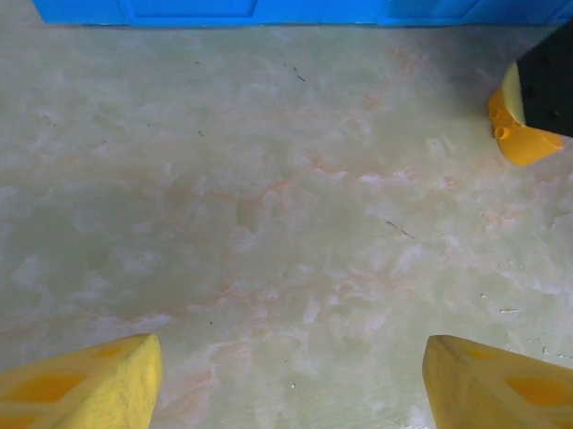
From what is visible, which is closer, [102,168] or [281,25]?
[102,168]

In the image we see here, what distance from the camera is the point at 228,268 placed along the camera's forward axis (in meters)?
0.198

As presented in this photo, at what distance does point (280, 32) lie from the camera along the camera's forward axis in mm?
249

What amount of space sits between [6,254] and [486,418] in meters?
0.203

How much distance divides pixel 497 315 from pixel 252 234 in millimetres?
165

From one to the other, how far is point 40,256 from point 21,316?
0.029m

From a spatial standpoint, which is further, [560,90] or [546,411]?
[560,90]

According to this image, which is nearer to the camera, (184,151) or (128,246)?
(128,246)

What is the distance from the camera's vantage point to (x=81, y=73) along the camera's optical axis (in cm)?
20.7

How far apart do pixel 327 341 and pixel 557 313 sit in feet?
0.545

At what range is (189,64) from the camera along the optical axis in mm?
226

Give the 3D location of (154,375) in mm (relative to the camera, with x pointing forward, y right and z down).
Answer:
(90, -33, 40)

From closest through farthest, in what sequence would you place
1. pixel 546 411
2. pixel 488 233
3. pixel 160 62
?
pixel 546 411 → pixel 160 62 → pixel 488 233

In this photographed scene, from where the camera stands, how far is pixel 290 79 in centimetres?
24.1

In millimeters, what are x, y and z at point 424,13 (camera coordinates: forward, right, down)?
(244, 92, -135)

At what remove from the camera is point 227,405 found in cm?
18.0

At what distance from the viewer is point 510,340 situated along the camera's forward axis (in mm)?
229

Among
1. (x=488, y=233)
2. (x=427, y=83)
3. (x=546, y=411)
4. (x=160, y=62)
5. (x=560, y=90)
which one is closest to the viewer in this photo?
(x=546, y=411)

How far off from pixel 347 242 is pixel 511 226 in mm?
126

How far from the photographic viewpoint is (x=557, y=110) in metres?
0.188

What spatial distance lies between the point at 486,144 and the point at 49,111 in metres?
0.285

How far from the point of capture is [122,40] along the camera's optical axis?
0.219m

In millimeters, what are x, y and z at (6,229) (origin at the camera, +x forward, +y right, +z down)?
(177, -136, 7)
